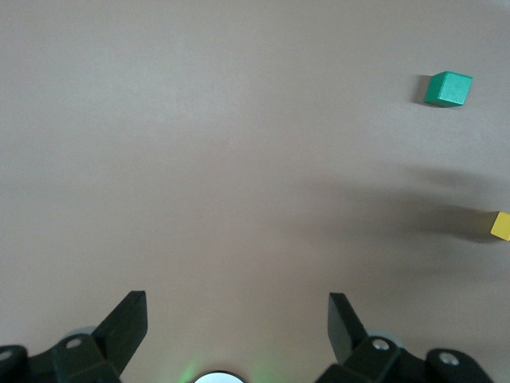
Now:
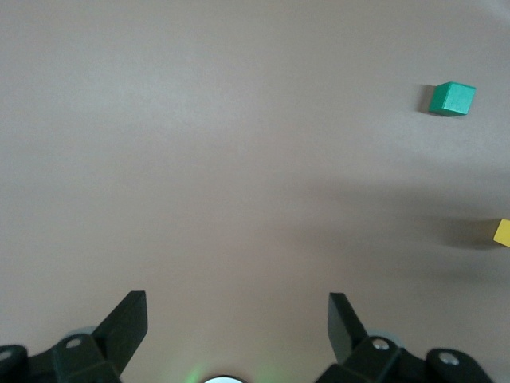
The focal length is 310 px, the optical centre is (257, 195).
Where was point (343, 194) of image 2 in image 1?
[337, 188]
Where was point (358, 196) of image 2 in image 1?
[353, 190]
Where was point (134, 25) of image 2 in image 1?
[121, 17]
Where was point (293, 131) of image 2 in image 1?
[286, 124]
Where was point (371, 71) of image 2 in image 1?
[365, 61]
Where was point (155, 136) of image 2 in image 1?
[146, 131]
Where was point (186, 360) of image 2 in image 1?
[181, 356]
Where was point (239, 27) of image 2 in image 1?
[229, 17]
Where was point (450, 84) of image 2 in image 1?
[446, 73]
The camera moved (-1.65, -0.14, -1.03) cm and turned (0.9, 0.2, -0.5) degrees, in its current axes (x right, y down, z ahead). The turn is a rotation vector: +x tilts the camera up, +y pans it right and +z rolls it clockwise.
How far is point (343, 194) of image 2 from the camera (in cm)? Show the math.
Match in image 1: (337, 188)
Lens distortion: small
With the camera's turn undone = (337, 188) rotated by (-0.9, -0.2, 0.5) degrees = (336, 194)
Parallax in x = 336 - 343 = -7 px, too small to triangulate
Depth by eye ≈ 63.8 cm
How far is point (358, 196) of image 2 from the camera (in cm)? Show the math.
Match in image 1: (353, 190)
Lens distortion: small
With the camera's turn undone = (353, 190) rotated by (-0.9, -0.2, 0.5) degrees = (352, 196)
Parallax in x = 352 - 358 = -6 px, too small to triangulate
Depth by eye ≈ 63.7 cm
